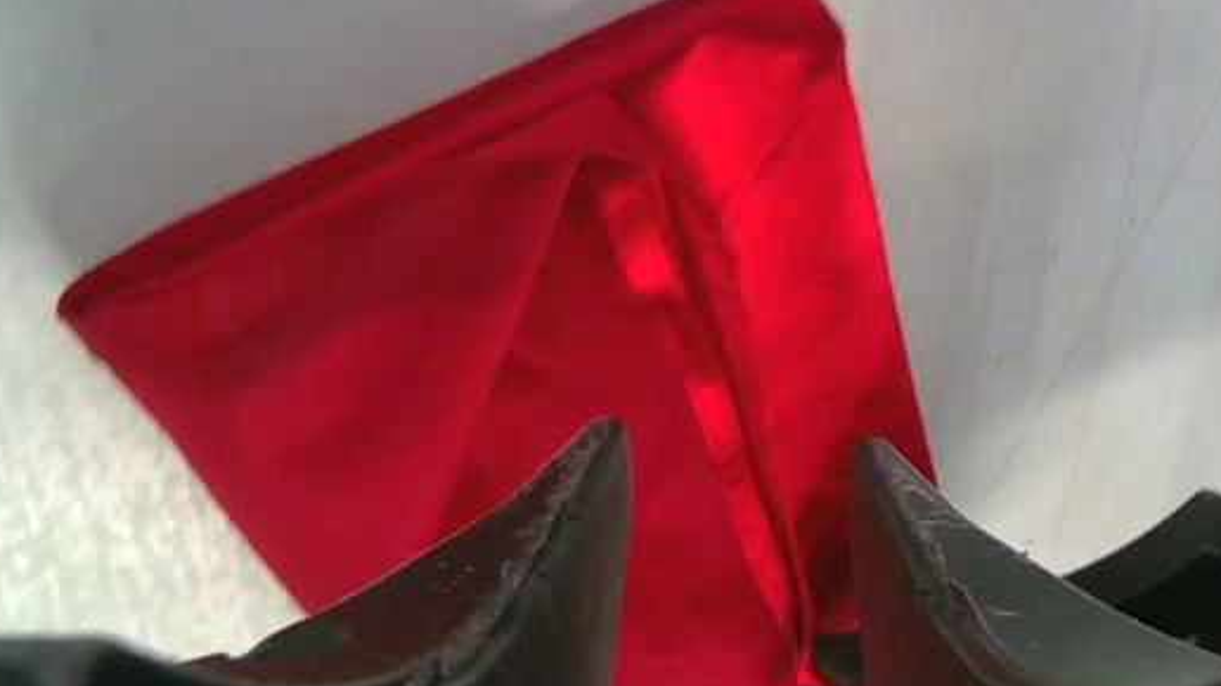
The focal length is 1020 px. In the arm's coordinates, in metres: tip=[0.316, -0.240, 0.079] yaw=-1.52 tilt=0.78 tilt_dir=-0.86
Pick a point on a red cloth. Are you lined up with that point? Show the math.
Red cloth: at (583, 249)
Spot straight below the gripper: (526, 313)
Offset right in the image ≈ 0.013 m
Offset up in the image ≈ 0.009 m
Image right, in the arm's axes = (cos(yaw), sin(yaw)) = (cos(-1.52), sin(-1.52)) = (0.051, -0.999)
Image up, in the arm's axes = (-sin(yaw), cos(yaw)) = (0.999, 0.051)
Move = offset right * image right + offset up * image up = 0.013 * (0.051, -0.999) + 0.009 * (0.999, 0.051) = (0.010, -0.013) m
Target = tip + move = (0.316, -0.240) + (0.010, -0.013) = (0.326, -0.253) m
Distance to move = sqrt(0.010^2 + (-0.013)^2) = 0.016 m
Lined up (within 0.02 m)? 0.016 < 0.02, so yes
